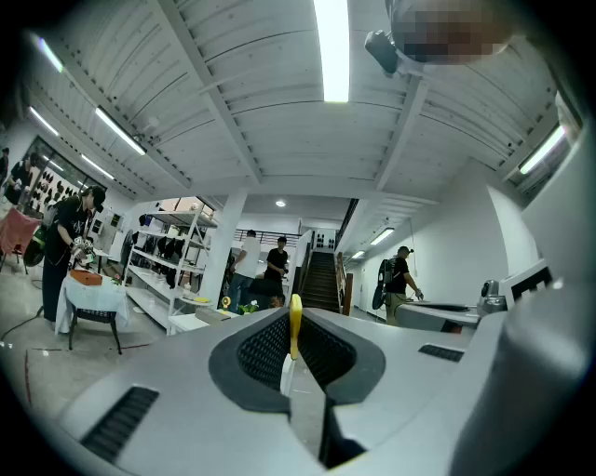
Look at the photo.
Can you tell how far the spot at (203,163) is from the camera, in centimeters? 218.2 cm or so.
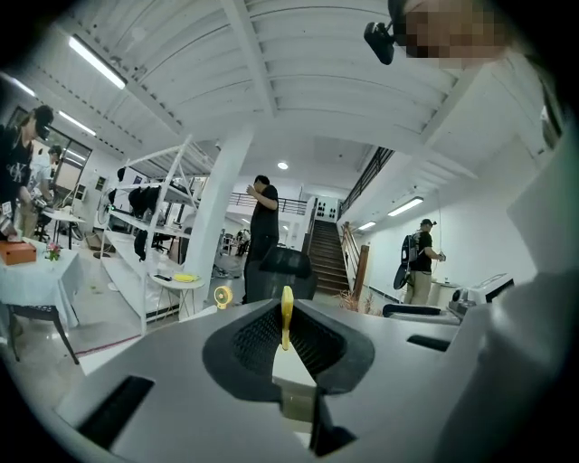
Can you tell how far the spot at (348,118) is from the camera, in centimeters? 132.7 cm or so.
